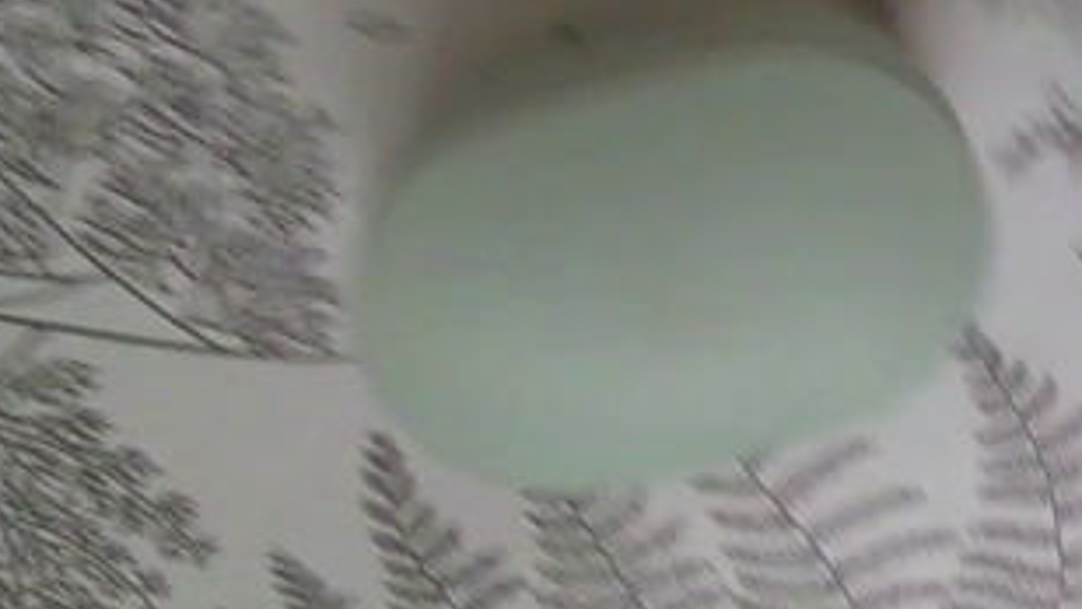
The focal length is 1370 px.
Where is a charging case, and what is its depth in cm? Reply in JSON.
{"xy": [674, 243], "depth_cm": 12.3}
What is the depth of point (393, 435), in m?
0.156
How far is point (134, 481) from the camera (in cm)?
15.6
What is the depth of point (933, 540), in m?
0.167
